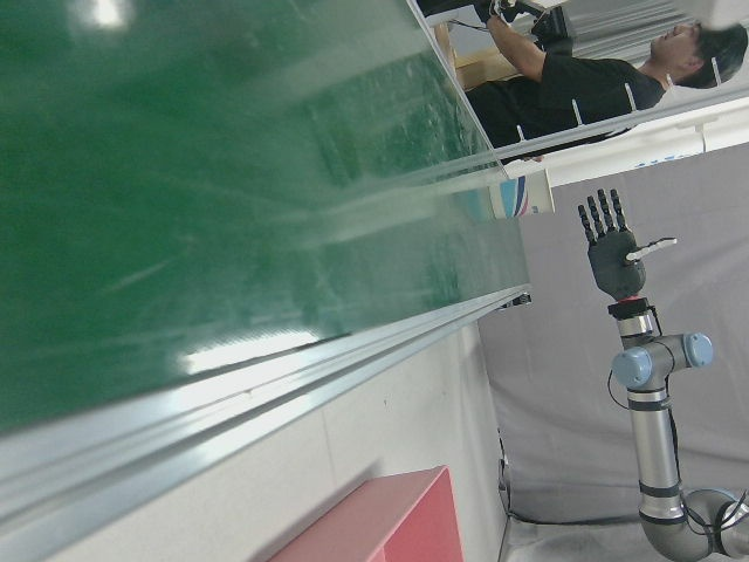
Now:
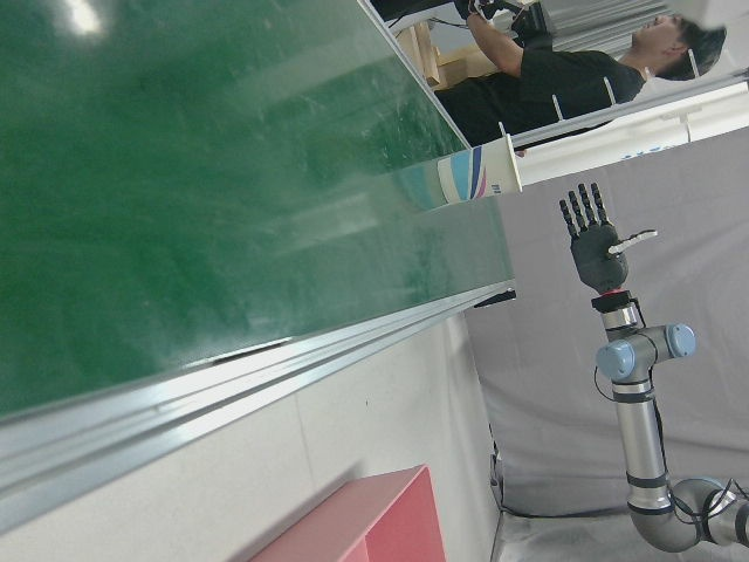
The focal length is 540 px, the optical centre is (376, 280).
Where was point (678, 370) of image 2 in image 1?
[692, 380]
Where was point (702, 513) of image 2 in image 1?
[715, 524]
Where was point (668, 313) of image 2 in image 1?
[684, 322]
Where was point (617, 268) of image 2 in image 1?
[634, 275]
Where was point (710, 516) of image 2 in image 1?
[724, 528]
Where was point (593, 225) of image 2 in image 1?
[612, 231]
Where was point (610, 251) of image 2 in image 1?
[628, 257]
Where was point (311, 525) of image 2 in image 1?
[334, 522]
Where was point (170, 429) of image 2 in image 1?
[263, 416]
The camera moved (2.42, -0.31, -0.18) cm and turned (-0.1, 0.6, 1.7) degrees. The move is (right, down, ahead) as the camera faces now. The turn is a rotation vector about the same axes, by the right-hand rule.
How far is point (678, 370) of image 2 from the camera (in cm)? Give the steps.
Same point in image 1: (692, 380)
Lens distortion: small
Without the rotation = (692, 380) rotated by (0.1, -0.6, -1.7) degrees = (687, 369)
Disparity in x = 687 - 678 = 9 px, too small to triangulate
Depth by eye ≈ 149.5 cm
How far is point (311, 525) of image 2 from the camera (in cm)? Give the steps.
Same point in image 1: (334, 522)
Lens distortion: small
Without the rotation = (334, 522) rotated by (0.1, -0.6, -1.7) degrees = (336, 522)
Disparity in x = 336 - 311 = 25 px
Pixels from centre = 336 - 376 = -40 px
Depth = (focal length × move right - pixels from centre × move ahead) / disparity = (540 × 2.42 - (-40) × (-0.18)) / 25 = (1306.8 - 7.2) / 25 = 1299.6 / 25 = 52.0 cm
